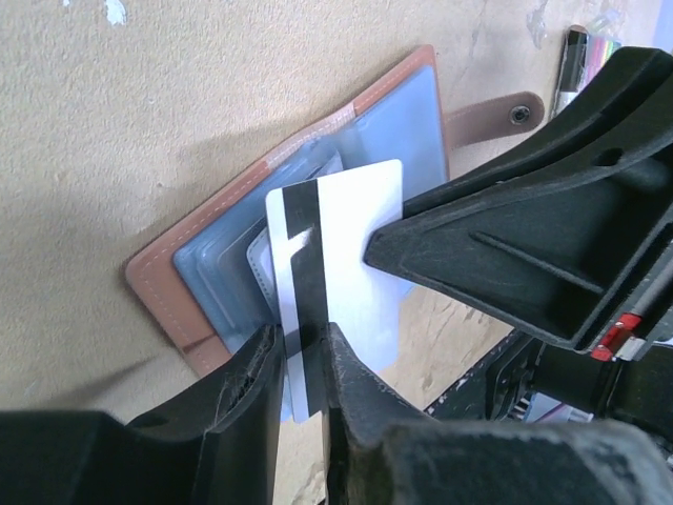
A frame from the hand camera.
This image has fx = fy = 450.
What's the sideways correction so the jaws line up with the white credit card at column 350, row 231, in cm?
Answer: About 1.6 cm to the right, I think.
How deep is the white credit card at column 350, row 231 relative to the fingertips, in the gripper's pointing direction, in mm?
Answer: Looks like 25 mm.
